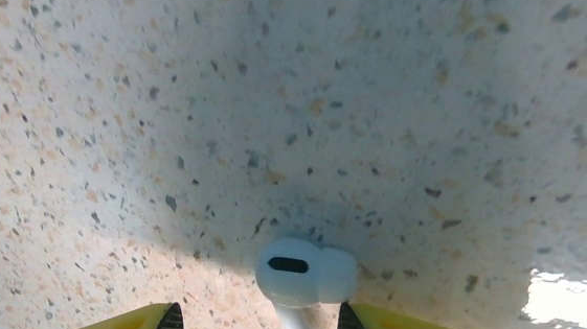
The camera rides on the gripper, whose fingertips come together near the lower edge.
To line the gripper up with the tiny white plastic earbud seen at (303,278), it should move 0.4 inches right and 0.4 inches up.
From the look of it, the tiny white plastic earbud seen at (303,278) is 3.7 inches from the camera.
